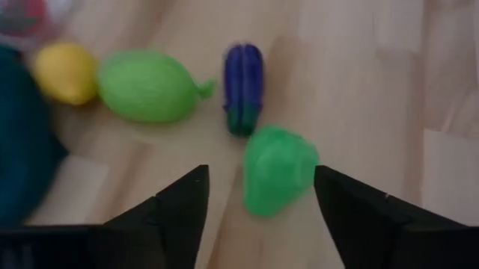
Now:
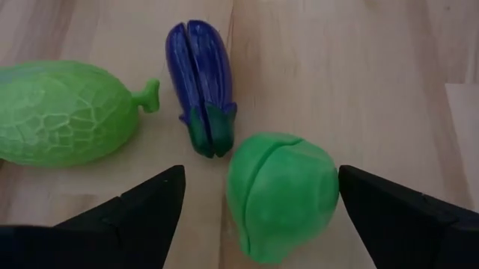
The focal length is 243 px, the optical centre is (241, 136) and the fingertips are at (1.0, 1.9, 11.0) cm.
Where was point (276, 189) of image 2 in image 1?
[273, 164]
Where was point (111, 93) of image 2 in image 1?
[184, 81]
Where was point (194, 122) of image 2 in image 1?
[232, 111]
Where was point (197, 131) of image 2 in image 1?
[232, 117]
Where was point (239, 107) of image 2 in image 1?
[264, 107]
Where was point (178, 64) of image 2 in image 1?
[230, 71]
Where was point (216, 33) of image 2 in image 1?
[261, 56]
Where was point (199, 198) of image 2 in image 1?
[221, 164]
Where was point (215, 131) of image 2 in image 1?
[244, 119]
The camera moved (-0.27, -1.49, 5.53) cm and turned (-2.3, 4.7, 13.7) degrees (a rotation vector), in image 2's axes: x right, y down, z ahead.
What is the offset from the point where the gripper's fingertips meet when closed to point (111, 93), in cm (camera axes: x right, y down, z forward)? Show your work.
Match in image 1: (184, 81)
Lens distortion: small
Corrected for the turn = (184, 81) rotated by (2.3, -4.7, -13.7) degrees = (149, 87)
Parallax in x = 149 - 111 = 38 px
Pixels from centre = 149 - 241 = -92 px
Depth = (focal length × move right - pixels from centre × move ahead) / parallax = (243 × (-0.27) - (-92) × 5.53) / 38 = (-65.61 - (-508.76)) / 38 = 443.15 / 38 = 11.7 cm
Right of the camera = (x - centre x) × depth / focal length = (111 - 241) × 11.7 / 243 = -6.3 cm
Down from the camera = (y - centre y) × depth / focal length = (93 - 136) × 11.7 / 243 = -2.1 cm
Offset = (right, down, depth) - fingertips = (-6.3, -2.1, 11.7) - (1.0, 1.9, 11.0) = (-7.3, -4.0, 0.7) cm
If I closed now, would that point be between the fingertips? no
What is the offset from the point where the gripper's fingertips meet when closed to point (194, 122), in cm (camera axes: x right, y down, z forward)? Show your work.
Match in image 1: (232, 111)
Lens distortion: small
Corrected for the turn = (232, 111) rotated by (2.3, -4.7, -13.7) degrees = (205, 106)
Parallax in y = 106 - 122 = -16 px
Pixels from centre = 106 - 136 = -30 px
Depth = (focal length × move down - pixels from centre × move ahead) / parallax = (243 × (-1.49) - (-30) × 5.53) / (-16) = (-362.07 - (-165.9)) / (-16) = -196.17 / (-16) = 12.3 cm
Right of the camera = (x - centre x) × depth / focal length = (194 - 241) × 12.3 / 243 = -2.4 cm
Down from the camera = (y - centre y) × depth / focal length = (122 - 136) × 12.3 / 243 = -0.7 cm
Offset = (right, down, depth) - fingertips = (-2.4, -0.7, 12.3) - (1.0, 1.9, 11.0) = (-3.4, -2.6, 1.3) cm
If I closed now, would that point be between the fingertips? no
